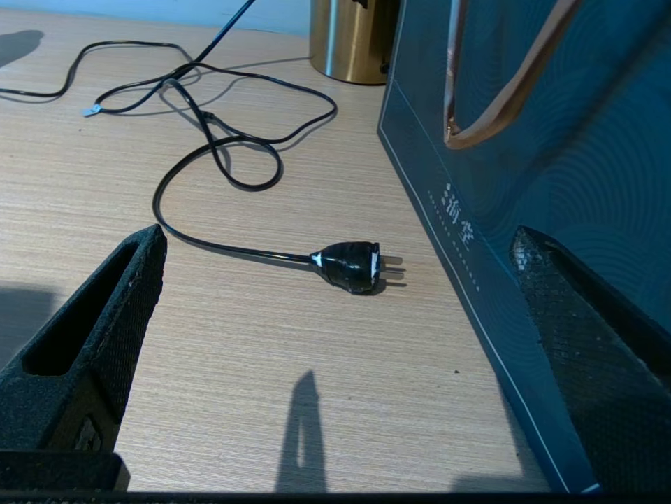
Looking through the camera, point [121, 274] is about 0.093 m away.
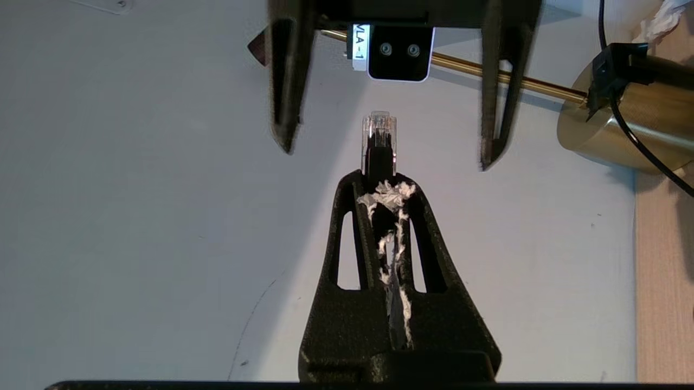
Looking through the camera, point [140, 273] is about 0.342 m away.
